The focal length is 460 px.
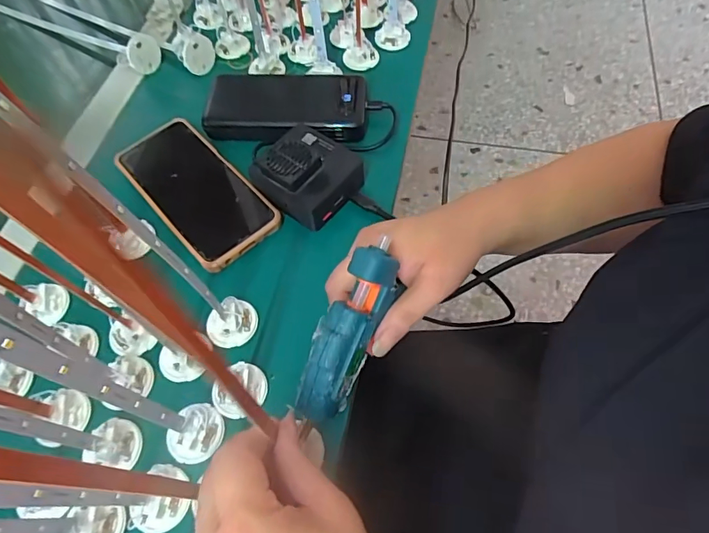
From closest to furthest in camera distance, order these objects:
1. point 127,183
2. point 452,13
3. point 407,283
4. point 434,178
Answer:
point 407,283 → point 127,183 → point 434,178 → point 452,13

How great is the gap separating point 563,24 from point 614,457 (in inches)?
72.08

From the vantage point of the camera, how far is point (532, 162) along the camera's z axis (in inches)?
52.84

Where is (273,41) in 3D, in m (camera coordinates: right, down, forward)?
(-0.088, -0.246, 0.502)

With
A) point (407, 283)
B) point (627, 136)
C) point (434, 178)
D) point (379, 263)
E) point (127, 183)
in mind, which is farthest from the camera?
point (434, 178)

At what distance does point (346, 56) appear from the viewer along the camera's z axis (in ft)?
1.64

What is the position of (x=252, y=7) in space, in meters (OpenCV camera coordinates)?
(-0.098, -0.249, 0.443)

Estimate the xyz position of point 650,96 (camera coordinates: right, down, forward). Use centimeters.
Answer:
(92.1, -52.8, 141.4)

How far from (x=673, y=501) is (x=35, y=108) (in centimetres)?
96.8

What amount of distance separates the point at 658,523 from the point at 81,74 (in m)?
0.91

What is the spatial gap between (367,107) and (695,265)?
331 millimetres

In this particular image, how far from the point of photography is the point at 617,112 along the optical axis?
1.40 meters

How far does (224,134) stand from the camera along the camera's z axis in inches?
17.71

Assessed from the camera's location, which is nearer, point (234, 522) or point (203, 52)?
point (234, 522)

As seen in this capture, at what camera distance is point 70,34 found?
0.55 meters

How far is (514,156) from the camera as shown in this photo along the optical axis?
1.35 metres

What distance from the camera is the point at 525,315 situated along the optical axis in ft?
3.69

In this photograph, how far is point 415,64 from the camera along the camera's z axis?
49.8cm

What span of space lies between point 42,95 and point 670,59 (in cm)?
178.0

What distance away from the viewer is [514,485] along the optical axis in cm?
36.5

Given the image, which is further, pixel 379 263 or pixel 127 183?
pixel 127 183

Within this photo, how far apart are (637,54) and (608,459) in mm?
1757

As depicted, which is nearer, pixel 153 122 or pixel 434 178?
pixel 153 122
